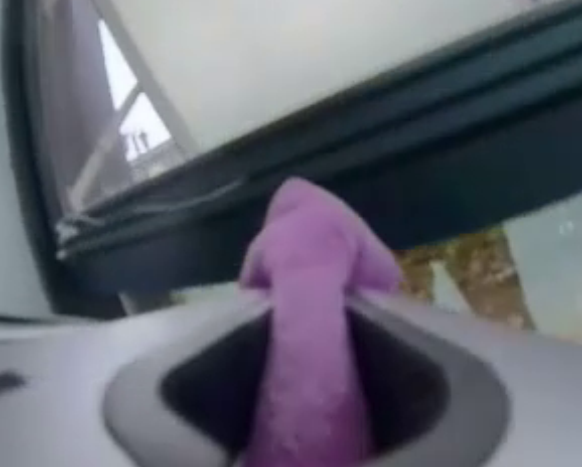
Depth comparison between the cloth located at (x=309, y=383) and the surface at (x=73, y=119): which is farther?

the surface at (x=73, y=119)

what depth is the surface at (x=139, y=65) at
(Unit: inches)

23.5 in

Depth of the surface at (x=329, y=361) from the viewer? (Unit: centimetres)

9.5 cm

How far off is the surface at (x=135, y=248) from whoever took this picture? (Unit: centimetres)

36.1 cm

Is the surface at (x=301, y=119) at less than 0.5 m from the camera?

yes

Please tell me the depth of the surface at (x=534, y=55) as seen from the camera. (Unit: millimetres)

133 mm

